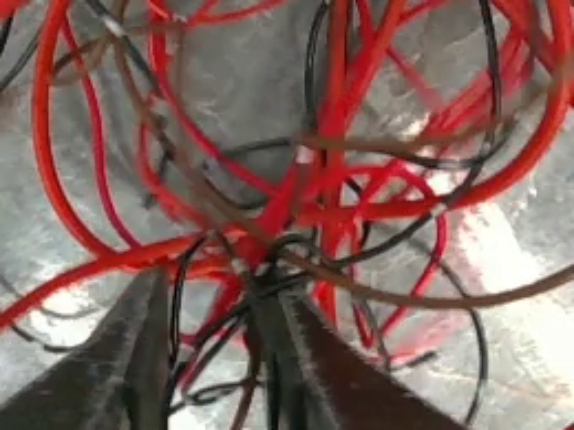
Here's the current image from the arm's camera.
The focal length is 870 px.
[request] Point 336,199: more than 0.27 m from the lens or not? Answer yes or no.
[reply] no
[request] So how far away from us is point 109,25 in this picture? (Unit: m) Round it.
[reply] around 0.17 m
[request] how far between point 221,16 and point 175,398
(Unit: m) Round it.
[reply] around 0.09 m
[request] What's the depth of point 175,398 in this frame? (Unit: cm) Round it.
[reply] around 20 cm
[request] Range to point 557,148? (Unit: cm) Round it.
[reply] around 18 cm
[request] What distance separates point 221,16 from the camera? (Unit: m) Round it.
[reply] around 0.17 m
